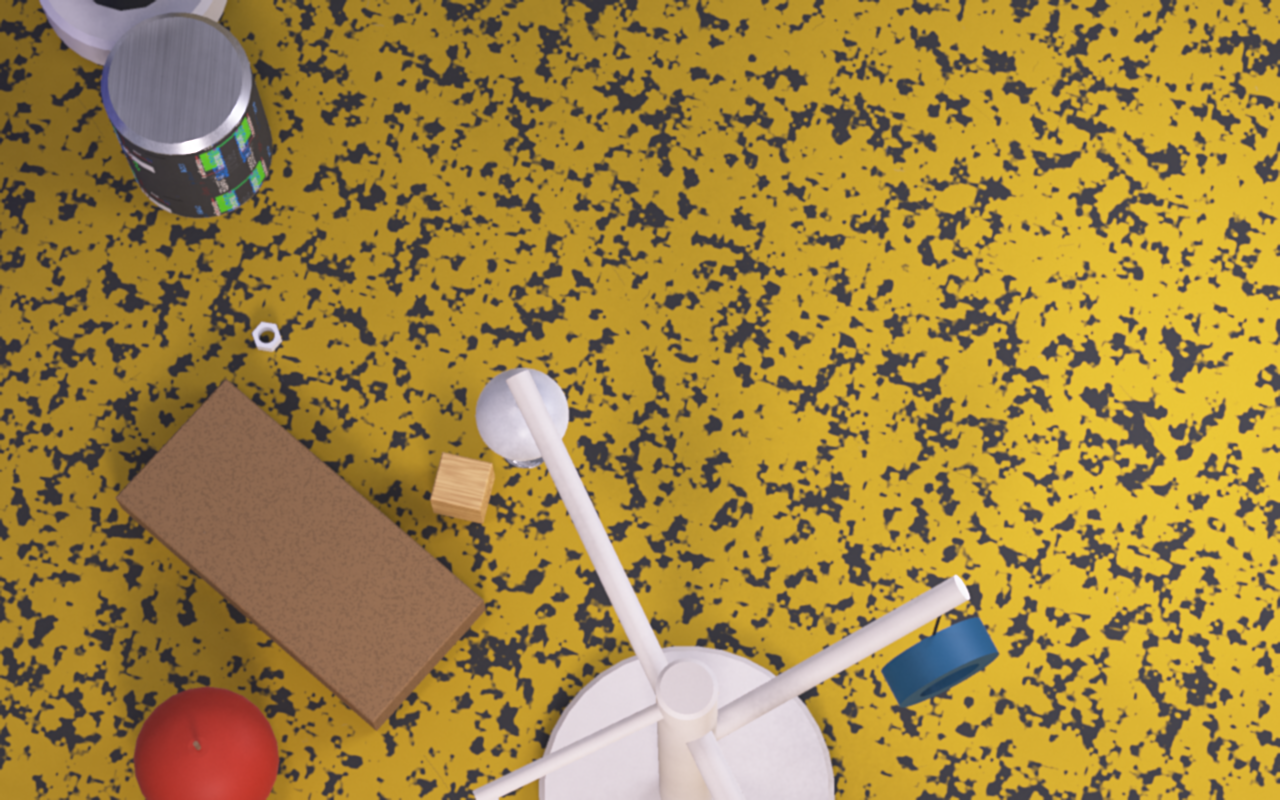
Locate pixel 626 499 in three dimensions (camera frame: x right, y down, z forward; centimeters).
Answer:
(-0.7, 5.0, 193.6)

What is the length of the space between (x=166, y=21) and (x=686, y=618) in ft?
1.287

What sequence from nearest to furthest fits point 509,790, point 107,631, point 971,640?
point 509,790
point 971,640
point 107,631

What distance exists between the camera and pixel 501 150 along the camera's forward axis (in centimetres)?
198.5

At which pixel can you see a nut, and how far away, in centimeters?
[267, 328], 195.8 centimeters

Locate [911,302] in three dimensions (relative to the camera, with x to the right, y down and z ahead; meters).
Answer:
(0.139, -0.050, 1.961)

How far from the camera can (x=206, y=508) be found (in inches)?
75.27

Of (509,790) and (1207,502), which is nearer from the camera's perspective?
(509,790)

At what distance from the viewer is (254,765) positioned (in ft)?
6.062

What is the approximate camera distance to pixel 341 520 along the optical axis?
1.909 metres

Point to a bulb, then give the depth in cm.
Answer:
(509, 420), 175.8 cm

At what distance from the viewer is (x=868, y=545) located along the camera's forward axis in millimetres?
1928

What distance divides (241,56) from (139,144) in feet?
0.218

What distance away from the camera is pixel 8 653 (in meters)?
1.919

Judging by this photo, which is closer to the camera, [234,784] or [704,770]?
[704,770]

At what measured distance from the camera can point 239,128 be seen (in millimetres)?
1887

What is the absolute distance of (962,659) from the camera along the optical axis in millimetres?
1792

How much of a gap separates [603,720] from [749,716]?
0.168m

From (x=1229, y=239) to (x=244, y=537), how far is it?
525mm
